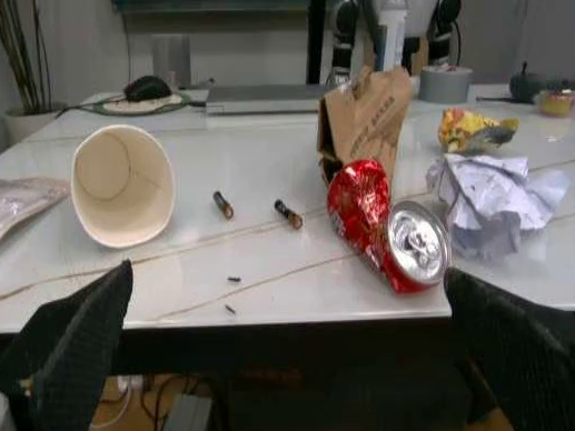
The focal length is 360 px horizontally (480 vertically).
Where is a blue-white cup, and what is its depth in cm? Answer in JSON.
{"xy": [125, 184], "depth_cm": 35.1}
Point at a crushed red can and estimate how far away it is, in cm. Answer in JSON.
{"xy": [386, 229], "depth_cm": 27.1}
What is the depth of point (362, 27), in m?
1.076
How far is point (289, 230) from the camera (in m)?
0.354
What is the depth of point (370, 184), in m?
0.334
